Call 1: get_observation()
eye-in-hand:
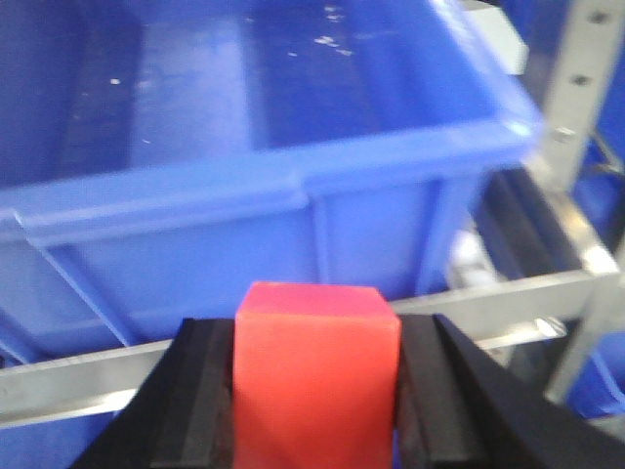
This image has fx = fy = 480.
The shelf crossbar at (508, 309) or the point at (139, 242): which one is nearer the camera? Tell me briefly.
I'd say the point at (139, 242).

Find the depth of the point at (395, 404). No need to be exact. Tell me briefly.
Close to 103 mm.

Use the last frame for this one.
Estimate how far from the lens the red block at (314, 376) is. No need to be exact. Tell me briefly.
Close to 99 mm.

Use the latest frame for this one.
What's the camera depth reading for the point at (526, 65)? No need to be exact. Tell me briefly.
Somewhere near 453 mm.

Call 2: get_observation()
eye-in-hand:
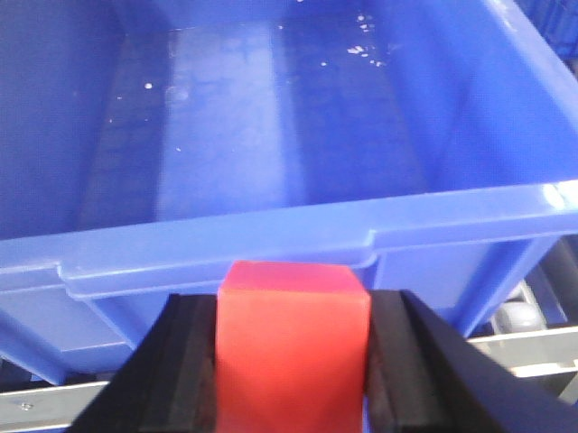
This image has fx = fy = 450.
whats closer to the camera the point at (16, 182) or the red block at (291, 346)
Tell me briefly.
The red block at (291, 346), I think.

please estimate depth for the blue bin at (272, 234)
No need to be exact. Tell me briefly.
Approximately 177 mm.

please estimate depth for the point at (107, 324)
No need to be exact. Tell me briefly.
The point at (107, 324) sits about 230 mm away.

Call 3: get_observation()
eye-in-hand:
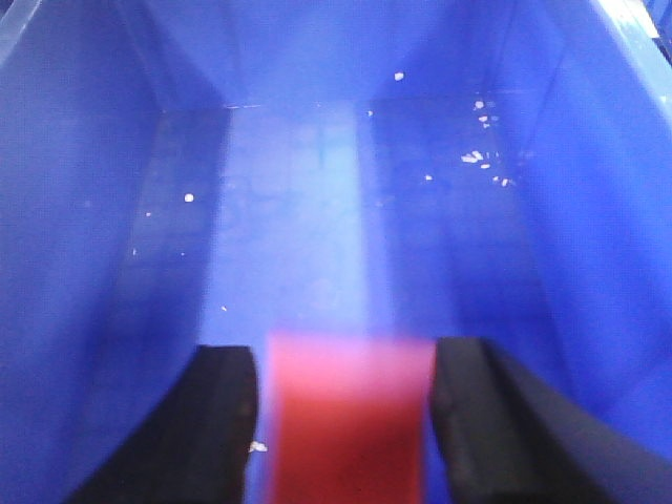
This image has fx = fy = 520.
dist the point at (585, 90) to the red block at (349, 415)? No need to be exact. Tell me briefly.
That's roughly 267 mm.

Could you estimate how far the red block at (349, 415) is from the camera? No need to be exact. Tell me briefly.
Maybe 122 mm.

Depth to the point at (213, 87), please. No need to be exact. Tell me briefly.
The camera is 492 mm from the point at (213, 87).

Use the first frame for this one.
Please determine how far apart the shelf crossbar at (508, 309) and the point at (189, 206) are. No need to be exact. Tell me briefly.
approx 268 mm

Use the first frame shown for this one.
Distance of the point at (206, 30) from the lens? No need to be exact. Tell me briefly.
The point at (206, 30) sits about 615 mm away.

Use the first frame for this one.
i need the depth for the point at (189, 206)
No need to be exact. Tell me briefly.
I'd estimate 216 mm.

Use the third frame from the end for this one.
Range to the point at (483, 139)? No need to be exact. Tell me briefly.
227 mm or so.

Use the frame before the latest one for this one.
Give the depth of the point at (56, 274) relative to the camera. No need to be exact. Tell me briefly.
About 179 mm.

